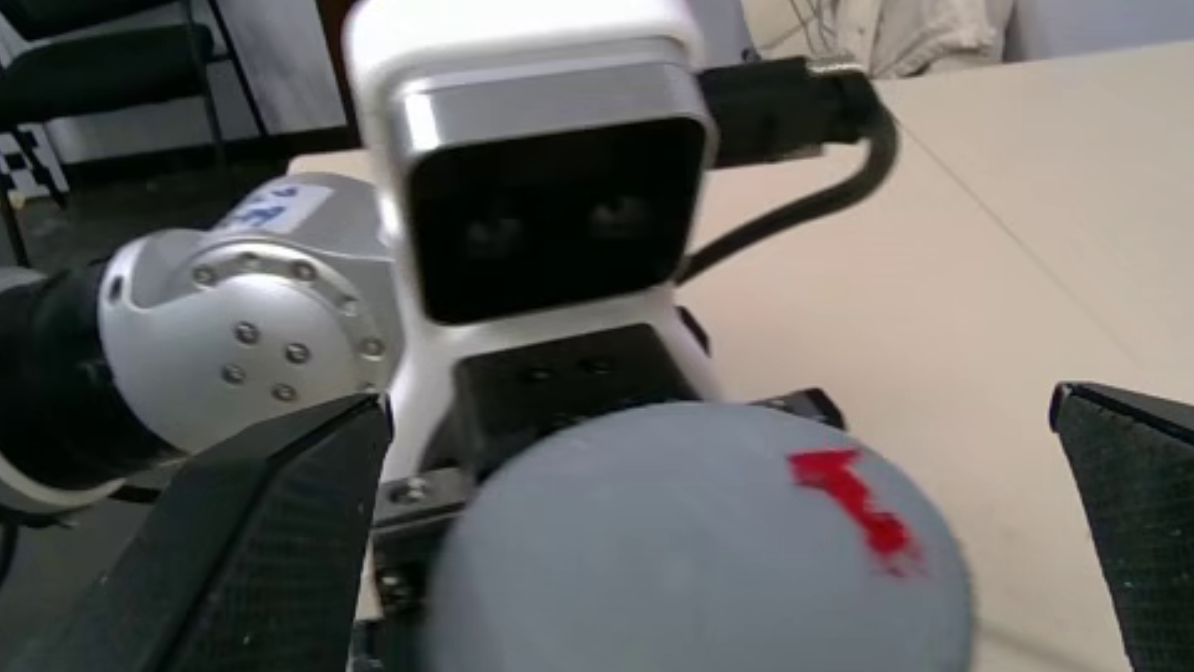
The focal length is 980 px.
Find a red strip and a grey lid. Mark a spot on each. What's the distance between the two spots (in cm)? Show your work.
Red strip: pixel (822, 469), depth ~ 9.1 cm
Grey lid: pixel (682, 668), depth ~ 7.6 cm
Gap across the image ~ 1.9 cm
Depth gap = 9.1 - 7.6 = 1.5 cm
Straight-line distance = sqrt(gap across the image**2 + depth gap**2) = sqrt(1.9**2 + 1.5**2) = 2.4 cm
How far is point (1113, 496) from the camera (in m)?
0.091
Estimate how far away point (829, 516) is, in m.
0.087
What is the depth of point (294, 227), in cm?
21.7
